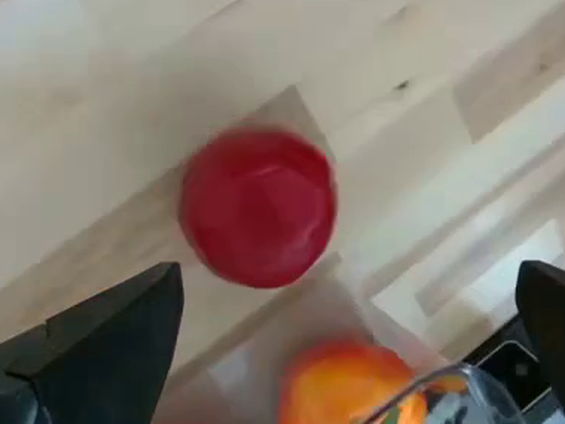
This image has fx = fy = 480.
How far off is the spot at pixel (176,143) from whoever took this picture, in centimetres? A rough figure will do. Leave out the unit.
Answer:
21
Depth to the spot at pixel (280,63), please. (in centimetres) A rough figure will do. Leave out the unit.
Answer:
21
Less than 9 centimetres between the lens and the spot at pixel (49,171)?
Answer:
no
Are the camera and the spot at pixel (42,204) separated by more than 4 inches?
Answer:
yes
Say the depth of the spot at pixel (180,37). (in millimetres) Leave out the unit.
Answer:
197
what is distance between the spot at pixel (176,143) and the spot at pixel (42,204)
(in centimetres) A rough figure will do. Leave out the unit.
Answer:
6
